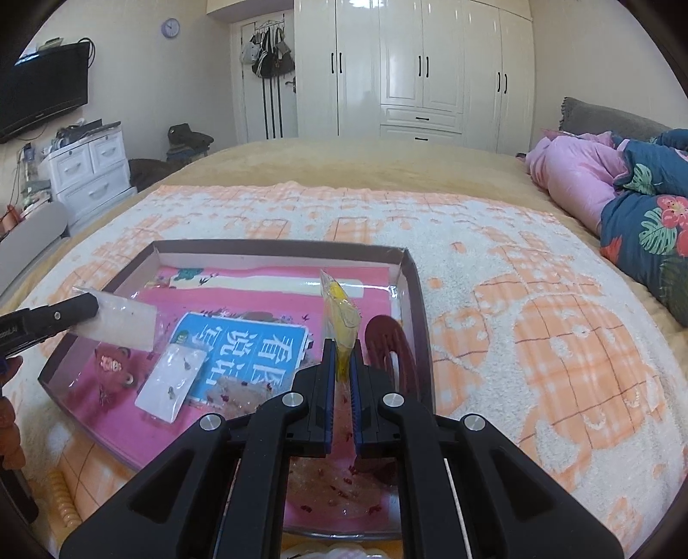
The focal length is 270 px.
### Point to an open box, then give the depth in cm.
413,293, 20.0 centimeters

### Can the camera see the bed right now?
yep

### Next: the spot at pixel 252,422 or the spot at pixel 551,198, which is closer to the camera?
the spot at pixel 252,422

